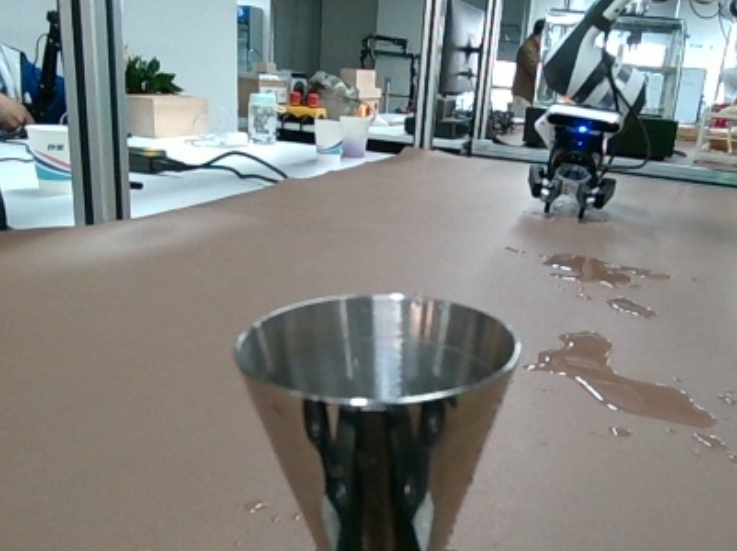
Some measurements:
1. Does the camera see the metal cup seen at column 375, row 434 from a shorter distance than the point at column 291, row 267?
Yes
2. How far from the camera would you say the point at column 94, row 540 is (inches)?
10.8 inches
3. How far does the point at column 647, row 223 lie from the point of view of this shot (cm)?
108.8 centimeters
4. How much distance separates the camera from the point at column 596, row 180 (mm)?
1083 millimeters
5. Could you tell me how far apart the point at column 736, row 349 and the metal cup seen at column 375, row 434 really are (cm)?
52.9 centimeters
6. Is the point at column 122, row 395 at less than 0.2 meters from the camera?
No
